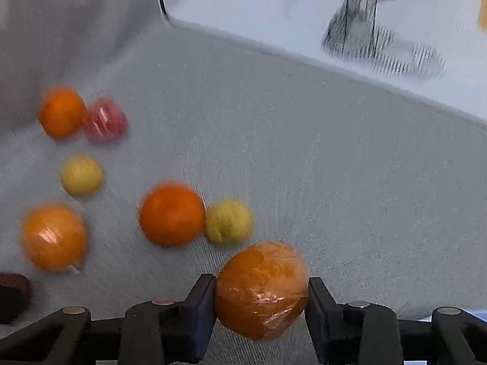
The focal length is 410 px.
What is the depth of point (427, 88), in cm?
34.5
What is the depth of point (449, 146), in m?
0.297
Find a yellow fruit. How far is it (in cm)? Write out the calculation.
Pixel: (227, 219)
Edge pixels: (205, 221), (252, 221)
Span in pixels = 252 − 205 = 47 px
Real span ≈ 2.6 cm
Distance = focal length × real span / span in pixels = 410 × 2.6 / 47 = 22.7 cm
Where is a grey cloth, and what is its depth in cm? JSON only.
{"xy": [415, 207], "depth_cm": 25.7}
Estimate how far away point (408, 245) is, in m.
0.237
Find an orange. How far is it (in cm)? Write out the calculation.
Pixel: (173, 210)
Edge pixels: (147, 236), (196, 193)
Span in pixels = √((196 − 147)² + (236 − 193)²) = 65 px
Real span ≈ 3.6 cm
Distance = focal length × real span / span in pixels = 410 × 3.6 / 65 = 22.7 cm
